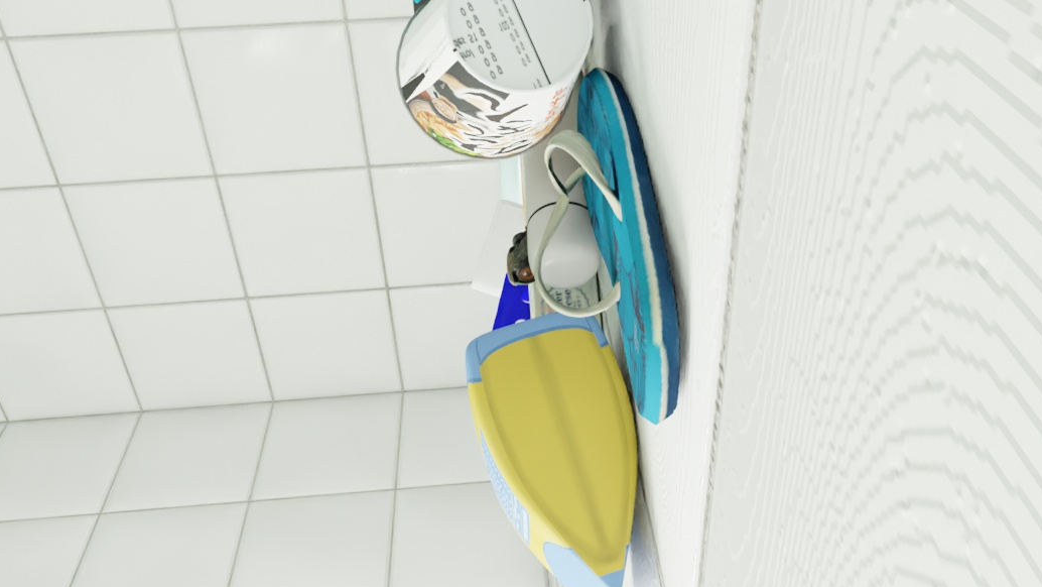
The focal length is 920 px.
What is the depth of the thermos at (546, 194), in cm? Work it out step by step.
Opposite edges: (571, 94), (569, 289)
Actual span across the view ≈ 14.9 cm
Span in the image = √((571 - 569)² + (289 - 94)²) = 195 px
Depth = focal length · actual span / span in the image = 920 · 14.9 / 195 = 70.3 cm
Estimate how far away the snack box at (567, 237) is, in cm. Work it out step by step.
Opposite edges: (560, 153), (576, 312)
Actual span across the view ≈ 14.5 cm
Span in the image = √((576 - 560)² + (312 - 153)²) = 160 px
Depth = focal length · actual span / span in the image = 920 · 14.5 / 160 = 83.4 cm
